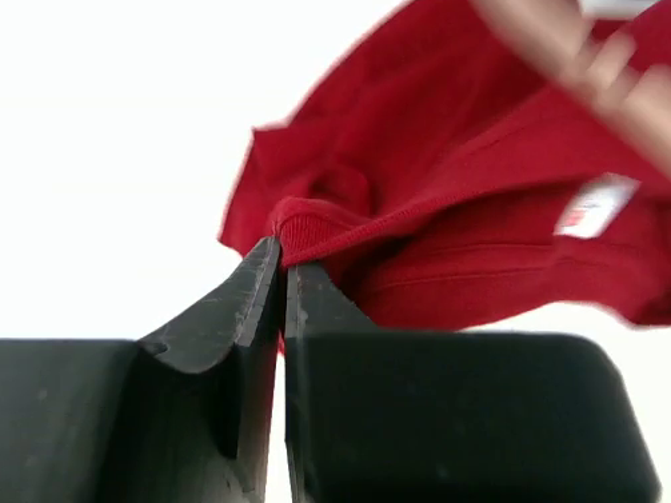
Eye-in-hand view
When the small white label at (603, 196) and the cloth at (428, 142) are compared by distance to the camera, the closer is the small white label.
